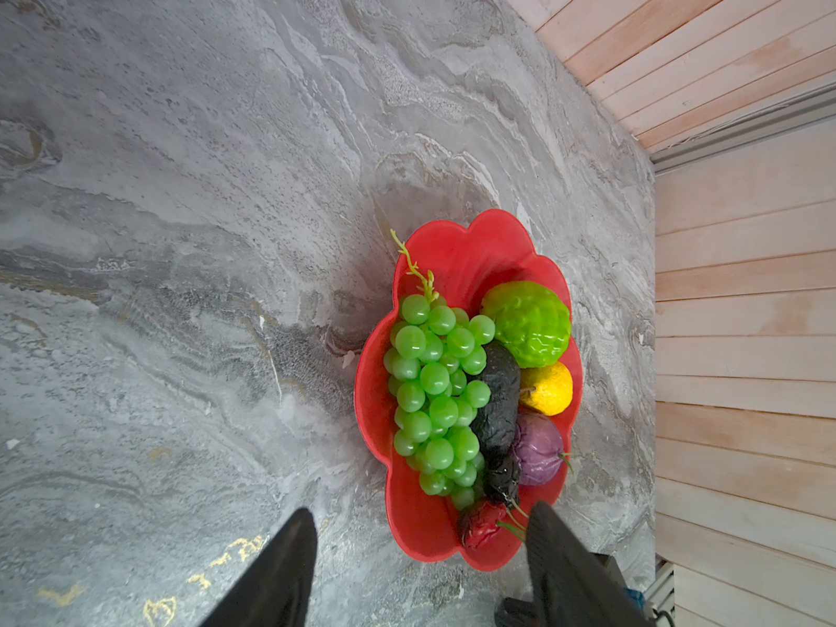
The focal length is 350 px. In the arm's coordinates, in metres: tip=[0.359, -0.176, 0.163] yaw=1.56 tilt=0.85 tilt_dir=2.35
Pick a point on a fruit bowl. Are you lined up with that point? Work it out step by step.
Fruit bowl: at (485, 255)
Going straight down, the gripper lands at: (258, 436)
Error right in the image ≈ 0.166 m
Error up in the image ≈ 0.124 m
Image right, in the arm's axes = (cos(yaw), sin(yaw)) = (cos(1.56), sin(1.56)) = (0.011, 1.000)
Image up, in the arm's axes = (-sin(yaw), cos(yaw)) = (-1.000, 0.011)
Move = error right * image right + error up * image up = 0.166 * (0.011, 1.000) + 0.124 * (-1.000, 0.011) = (-0.122, 0.167) m
New position = tip + move = (0.359, -0.176) + (-0.122, 0.167) = (0.237, -0.009) m
Distance to move = sqrt((-0.122)^2 + 0.167^2) = 0.207 m
Lined up (within 0.02 m)? 0.207 >= 0.02, so no
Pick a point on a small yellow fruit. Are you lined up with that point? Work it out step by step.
Small yellow fruit: at (547, 386)
Going straight down, the gripper lands at: (258, 436)
Error right in the image ≈ 0.219 m
Error up in the image ≈ 0.020 m
Image right, in the arm's axes = (cos(yaw), sin(yaw)) = (cos(1.56), sin(1.56)) = (0.011, 1.000)
Image up, in the arm's axes = (-sin(yaw), cos(yaw)) = (-1.000, 0.011)
Move = error right * image right + error up * image up = 0.219 * (0.011, 1.000) + 0.020 * (-1.000, 0.011) = (-0.018, 0.219) m
New position = tip + move = (0.359, -0.176) + (-0.018, 0.219) = (0.341, 0.043) m
Distance to move = sqrt((-0.018)^2 + 0.219^2) = 0.220 m
Lined up (within 0.02 m)? 0.220 >= 0.02, so no
